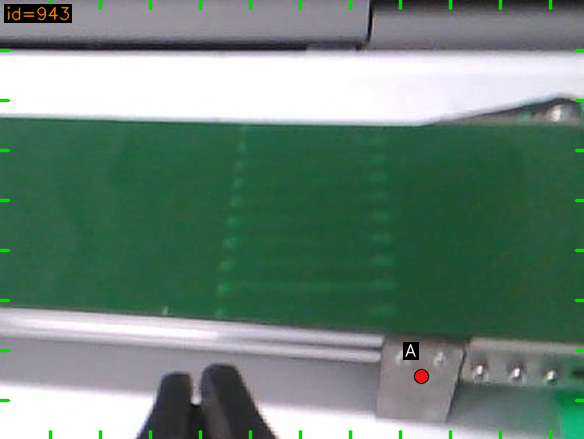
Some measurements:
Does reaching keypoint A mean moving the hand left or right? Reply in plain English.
Pretty sure it's right.
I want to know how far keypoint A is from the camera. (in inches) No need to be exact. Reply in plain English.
It's 13 in away.
